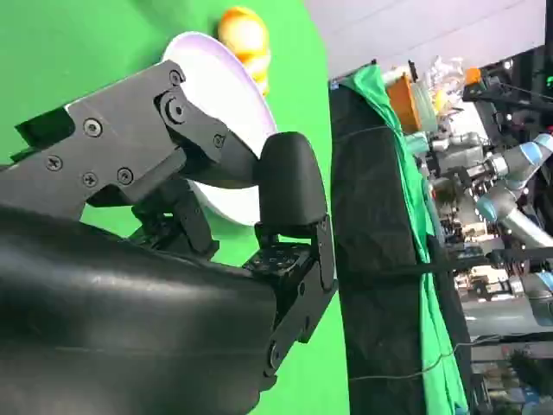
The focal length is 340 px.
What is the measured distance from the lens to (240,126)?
365 millimetres

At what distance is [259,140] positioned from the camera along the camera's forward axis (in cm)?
38.4

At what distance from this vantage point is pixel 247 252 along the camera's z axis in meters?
0.331

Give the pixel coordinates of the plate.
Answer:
[217, 78]

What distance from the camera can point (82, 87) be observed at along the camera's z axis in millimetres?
213

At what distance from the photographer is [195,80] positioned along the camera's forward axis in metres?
0.310

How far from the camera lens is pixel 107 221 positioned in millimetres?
213
